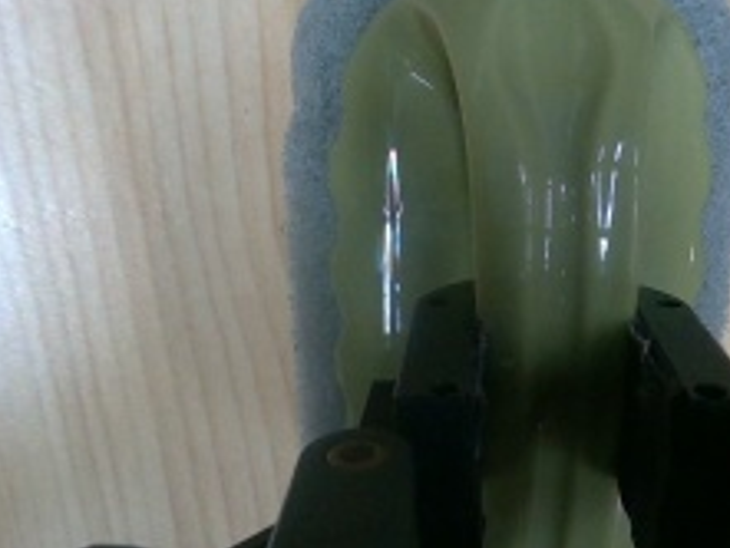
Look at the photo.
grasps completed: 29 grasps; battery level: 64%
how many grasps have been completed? 29 grasps have been completed.
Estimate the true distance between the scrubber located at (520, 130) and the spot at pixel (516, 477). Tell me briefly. Around 43 mm, point to point.
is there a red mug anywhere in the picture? no, there's no red mug in view.
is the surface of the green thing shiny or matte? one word shiny
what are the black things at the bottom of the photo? gripper fingers
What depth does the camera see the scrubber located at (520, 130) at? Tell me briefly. 82 mm from the camera.
